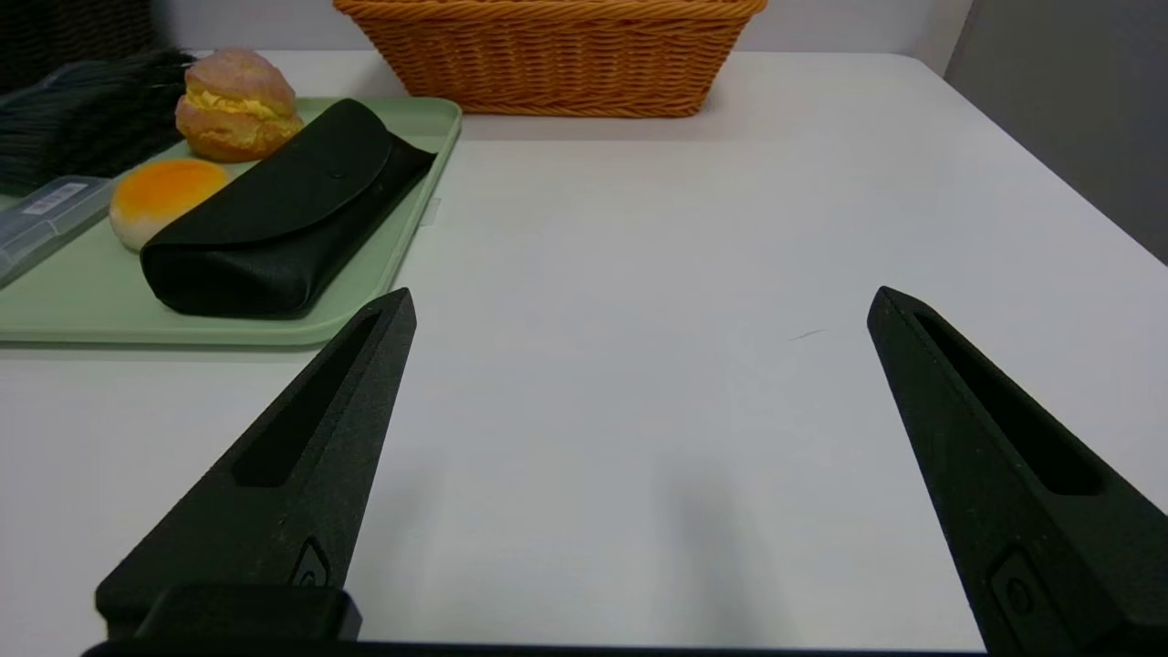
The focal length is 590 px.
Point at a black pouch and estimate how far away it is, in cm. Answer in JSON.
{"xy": [245, 261], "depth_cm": 26.0}
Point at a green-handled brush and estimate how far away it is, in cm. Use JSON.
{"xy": [87, 121], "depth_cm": 35.4}
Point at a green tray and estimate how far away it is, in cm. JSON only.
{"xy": [83, 299], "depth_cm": 28.1}
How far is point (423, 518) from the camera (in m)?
0.199
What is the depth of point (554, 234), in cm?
32.6
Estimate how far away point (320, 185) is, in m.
0.297
